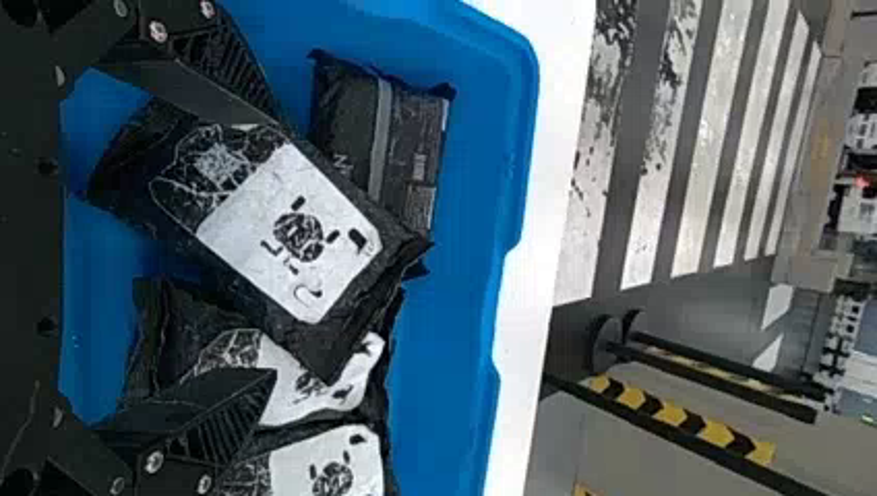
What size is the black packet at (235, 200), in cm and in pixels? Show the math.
True size: about 13.7 cm
Endpoints: (131, 120), (381, 312)
Size in pixels = sqrt((381 - 131)^2 + (312 - 120)^2) = 315 px
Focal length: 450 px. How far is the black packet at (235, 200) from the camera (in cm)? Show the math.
Distance = focal length * true size / size in pixels = 450 * 13.7 / 315 = 19.6 cm
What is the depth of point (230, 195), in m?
0.185
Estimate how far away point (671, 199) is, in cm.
265.9
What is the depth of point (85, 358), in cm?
19.1
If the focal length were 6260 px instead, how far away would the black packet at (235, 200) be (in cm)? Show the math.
Distance = focal length * true size / size in pixels = 6260 * 13.7 / 315 = 272.3 cm
